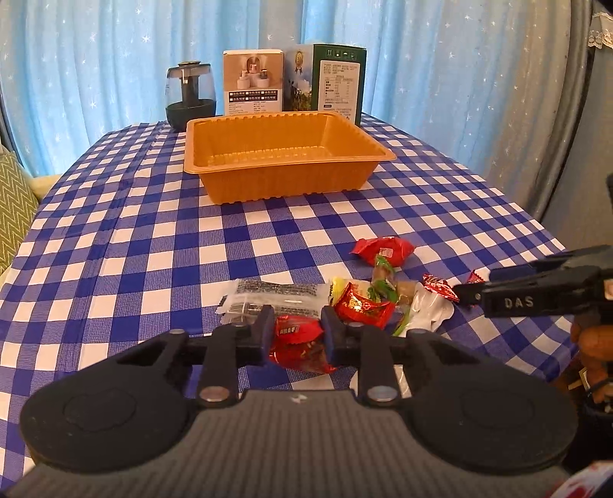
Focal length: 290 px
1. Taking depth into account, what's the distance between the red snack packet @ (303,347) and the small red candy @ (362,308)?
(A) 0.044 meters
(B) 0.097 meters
B
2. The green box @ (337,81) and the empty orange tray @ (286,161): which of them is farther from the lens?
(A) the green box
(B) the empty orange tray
A
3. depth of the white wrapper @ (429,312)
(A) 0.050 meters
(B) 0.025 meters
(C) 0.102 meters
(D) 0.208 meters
D
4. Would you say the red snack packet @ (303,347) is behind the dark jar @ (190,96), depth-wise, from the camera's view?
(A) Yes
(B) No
B
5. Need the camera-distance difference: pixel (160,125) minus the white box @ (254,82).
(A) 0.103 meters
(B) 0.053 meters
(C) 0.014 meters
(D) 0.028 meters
A
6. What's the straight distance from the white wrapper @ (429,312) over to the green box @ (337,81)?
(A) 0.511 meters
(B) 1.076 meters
A
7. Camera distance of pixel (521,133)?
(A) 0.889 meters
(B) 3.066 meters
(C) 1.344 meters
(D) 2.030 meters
A
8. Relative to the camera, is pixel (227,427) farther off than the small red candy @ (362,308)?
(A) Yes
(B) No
B
